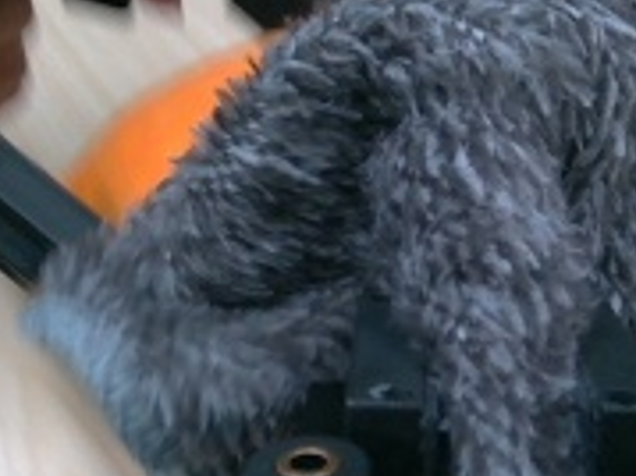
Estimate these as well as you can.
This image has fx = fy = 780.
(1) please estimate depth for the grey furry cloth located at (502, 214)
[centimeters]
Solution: 8.0 centimeters
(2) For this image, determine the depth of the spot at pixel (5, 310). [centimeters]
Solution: 24.9 centimeters
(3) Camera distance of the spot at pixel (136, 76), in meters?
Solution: 0.344 meters
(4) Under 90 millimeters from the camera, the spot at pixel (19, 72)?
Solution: no
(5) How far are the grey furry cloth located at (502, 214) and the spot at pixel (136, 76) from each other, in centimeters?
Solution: 28.8 centimeters
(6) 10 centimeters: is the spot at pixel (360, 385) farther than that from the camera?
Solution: no
